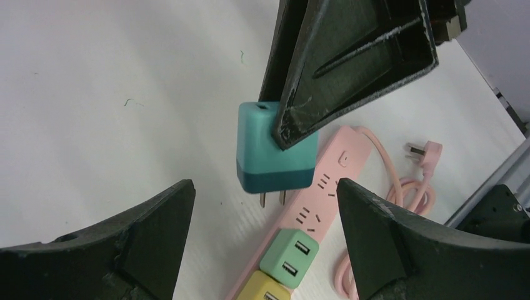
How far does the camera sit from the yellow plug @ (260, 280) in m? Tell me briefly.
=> The yellow plug @ (260, 280) sits about 0.193 m away.
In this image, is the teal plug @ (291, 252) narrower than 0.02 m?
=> nope
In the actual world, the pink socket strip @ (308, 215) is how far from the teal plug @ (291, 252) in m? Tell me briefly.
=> roughly 0.065 m
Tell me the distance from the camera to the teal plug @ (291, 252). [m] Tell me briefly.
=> Maybe 0.200 m.
